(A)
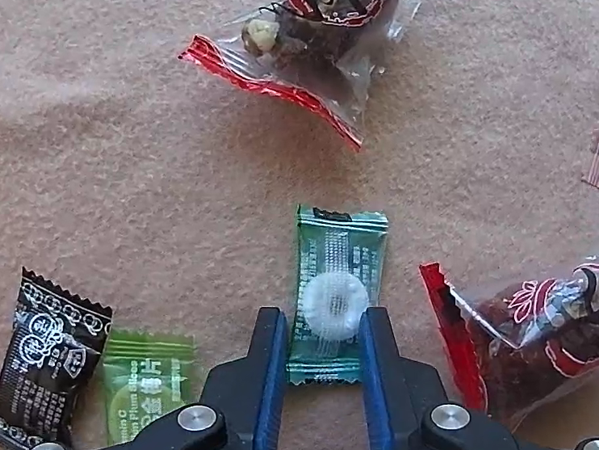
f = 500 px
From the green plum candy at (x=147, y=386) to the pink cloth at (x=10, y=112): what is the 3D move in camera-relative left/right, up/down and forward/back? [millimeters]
52 to the left; 72 up; 19 forward
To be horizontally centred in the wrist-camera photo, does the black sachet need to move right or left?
right
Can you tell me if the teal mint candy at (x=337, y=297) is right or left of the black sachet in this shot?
right
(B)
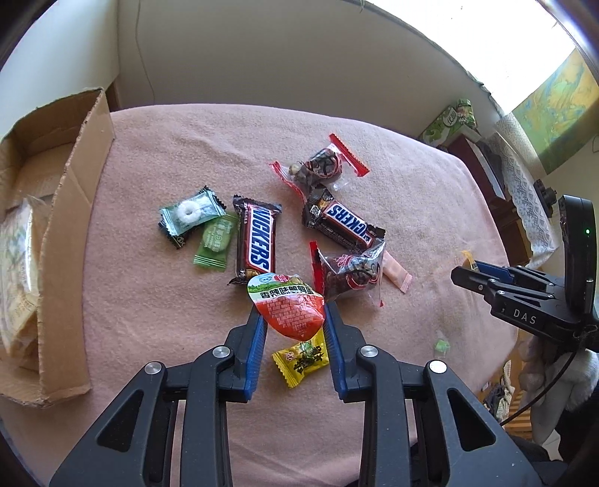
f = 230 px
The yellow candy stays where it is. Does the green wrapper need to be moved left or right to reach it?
right
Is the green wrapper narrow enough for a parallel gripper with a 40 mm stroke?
Yep.
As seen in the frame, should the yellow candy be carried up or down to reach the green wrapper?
up
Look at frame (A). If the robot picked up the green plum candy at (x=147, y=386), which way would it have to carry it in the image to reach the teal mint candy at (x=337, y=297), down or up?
up
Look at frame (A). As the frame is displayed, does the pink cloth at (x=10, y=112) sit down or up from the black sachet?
up
